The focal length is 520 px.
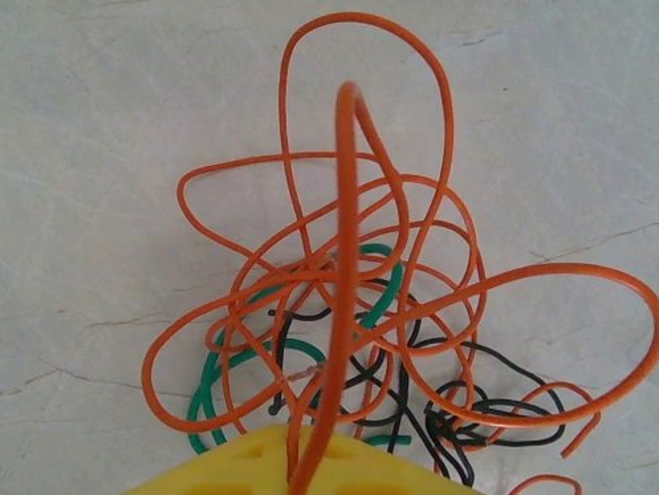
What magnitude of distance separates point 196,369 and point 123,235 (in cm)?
4.7

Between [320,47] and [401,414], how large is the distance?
0.123m

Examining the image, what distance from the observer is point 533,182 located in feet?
0.620

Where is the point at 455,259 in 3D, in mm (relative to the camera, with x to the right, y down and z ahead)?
(43, 4, 181)

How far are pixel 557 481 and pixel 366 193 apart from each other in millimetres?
123

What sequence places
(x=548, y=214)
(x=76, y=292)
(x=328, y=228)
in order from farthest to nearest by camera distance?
(x=548, y=214)
(x=328, y=228)
(x=76, y=292)

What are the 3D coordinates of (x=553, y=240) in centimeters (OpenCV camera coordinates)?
(7.9, -0.2, 19.0)

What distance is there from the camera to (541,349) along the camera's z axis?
0.188 meters

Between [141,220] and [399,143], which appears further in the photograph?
[399,143]

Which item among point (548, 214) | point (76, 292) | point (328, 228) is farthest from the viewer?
point (548, 214)

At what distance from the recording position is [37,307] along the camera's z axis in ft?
0.482

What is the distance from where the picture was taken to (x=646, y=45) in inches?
7.95

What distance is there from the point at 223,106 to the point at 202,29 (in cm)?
2.5

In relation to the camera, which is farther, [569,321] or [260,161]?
[569,321]

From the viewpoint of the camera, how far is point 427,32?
7.09 inches

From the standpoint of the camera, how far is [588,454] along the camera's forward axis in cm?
19.2

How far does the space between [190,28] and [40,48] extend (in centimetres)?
4.5

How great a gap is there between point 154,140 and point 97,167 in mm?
19

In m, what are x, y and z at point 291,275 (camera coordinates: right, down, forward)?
(-0.012, 0.008, 0.156)

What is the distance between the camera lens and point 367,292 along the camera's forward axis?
6.79 inches

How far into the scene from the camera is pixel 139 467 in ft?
0.503

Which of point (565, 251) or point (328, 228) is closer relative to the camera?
point (328, 228)

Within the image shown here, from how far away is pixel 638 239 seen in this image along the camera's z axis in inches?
7.85
